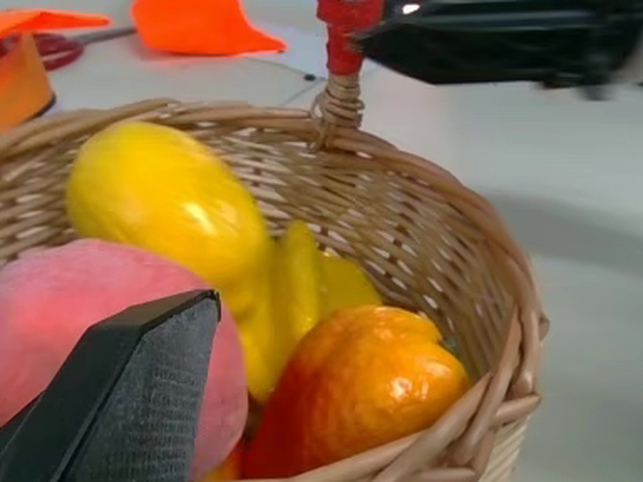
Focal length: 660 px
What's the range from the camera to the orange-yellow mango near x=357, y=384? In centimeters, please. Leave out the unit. 17.2
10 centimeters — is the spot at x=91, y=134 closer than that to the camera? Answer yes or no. no
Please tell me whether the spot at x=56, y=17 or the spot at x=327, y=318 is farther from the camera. spot at x=56, y=17
